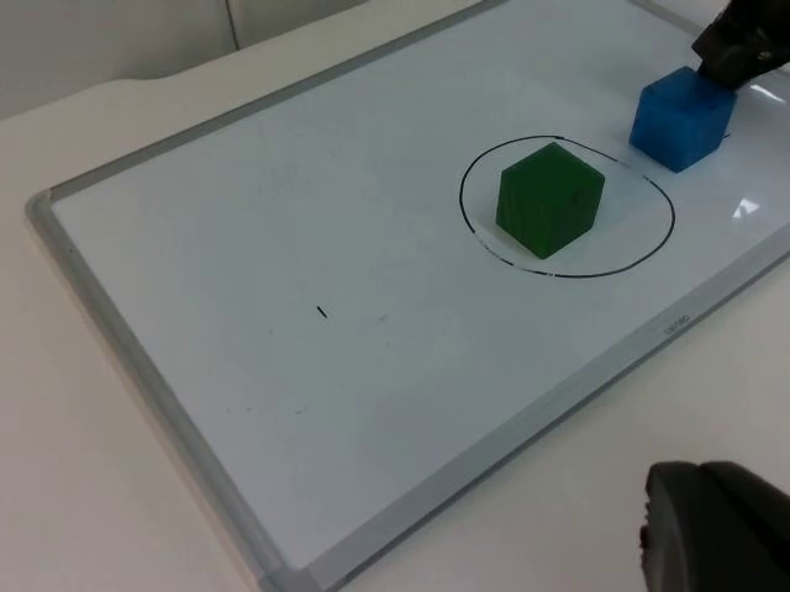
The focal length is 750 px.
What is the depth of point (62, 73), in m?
0.673
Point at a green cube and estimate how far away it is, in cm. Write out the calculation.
Position in the image: (552, 199)
Endpoints: (514, 239), (579, 159)
Span in pixels = sqrt((579 - 514)^2 + (239 - 159)^2) = 103 px
True span: about 6.9 cm
Depth = focal length * true span / span in pixels = 750 * 6.9 / 103 = 50.2 cm
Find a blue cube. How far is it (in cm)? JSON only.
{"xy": [681, 117], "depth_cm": 55.6}
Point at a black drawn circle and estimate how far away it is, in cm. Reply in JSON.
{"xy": [561, 275], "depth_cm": 51.7}
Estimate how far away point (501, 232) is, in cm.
54.6
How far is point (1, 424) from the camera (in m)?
0.454
